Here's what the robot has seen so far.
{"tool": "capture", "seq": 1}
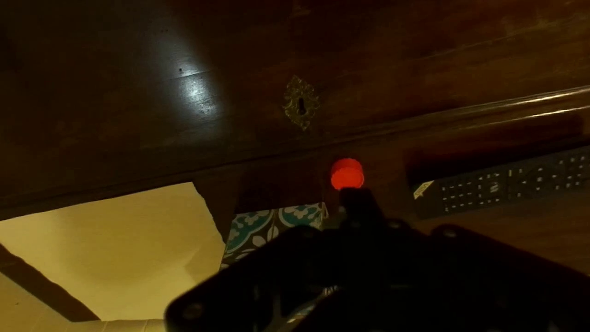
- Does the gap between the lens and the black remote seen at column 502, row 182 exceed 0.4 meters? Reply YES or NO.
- NO
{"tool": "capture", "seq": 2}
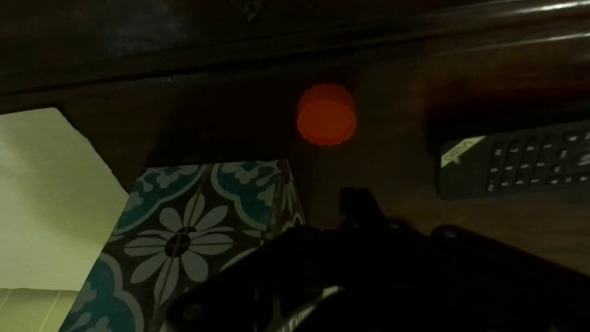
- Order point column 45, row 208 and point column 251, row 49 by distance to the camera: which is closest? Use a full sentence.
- Of point column 45, row 208 and point column 251, row 49, the one in front from the camera's view is point column 251, row 49.
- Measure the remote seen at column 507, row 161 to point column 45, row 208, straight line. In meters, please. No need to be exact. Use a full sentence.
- The remote seen at column 507, row 161 and point column 45, row 208 are 0.37 meters apart.
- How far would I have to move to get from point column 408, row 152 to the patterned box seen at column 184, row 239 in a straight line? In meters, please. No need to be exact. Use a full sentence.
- Point column 408, row 152 and the patterned box seen at column 184, row 239 are 0.15 meters apart.
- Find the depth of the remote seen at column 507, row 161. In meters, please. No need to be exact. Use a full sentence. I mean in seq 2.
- The camera is separated from the remote seen at column 507, row 161 by 0.18 meters.
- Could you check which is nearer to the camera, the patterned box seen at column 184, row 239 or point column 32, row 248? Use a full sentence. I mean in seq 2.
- Of the patterned box seen at column 184, row 239 and point column 32, row 248, nearest the camera position is the patterned box seen at column 184, row 239.
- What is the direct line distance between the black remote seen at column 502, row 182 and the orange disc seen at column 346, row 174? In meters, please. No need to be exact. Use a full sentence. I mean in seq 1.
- The actual distance between the black remote seen at column 502, row 182 and the orange disc seen at column 346, row 174 is close to 0.14 meters.
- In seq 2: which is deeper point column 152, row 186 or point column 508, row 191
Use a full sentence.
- Of the two, point column 152, row 186 and point column 508, row 191, the farther is point column 152, row 186.
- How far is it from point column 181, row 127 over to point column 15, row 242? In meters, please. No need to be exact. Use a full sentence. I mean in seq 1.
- The Euclidean distance from point column 181, row 127 to point column 15, row 242 measures 0.34 meters.
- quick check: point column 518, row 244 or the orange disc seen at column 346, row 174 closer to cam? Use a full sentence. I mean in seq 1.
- Between point column 518, row 244 and the orange disc seen at column 346, row 174, the lens is nearest to the orange disc seen at column 346, row 174.
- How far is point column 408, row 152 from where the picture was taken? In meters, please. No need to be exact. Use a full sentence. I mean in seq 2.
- The camera is separated from point column 408, row 152 by 0.22 meters.
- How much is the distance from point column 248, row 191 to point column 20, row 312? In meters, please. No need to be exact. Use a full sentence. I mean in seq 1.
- distance from point column 248, row 191 to point column 20, row 312 is roughly 0.56 meters
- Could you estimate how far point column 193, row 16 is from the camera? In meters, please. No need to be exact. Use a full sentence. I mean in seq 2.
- Point column 193, row 16 lies at roughly 0.17 meters from the camera.
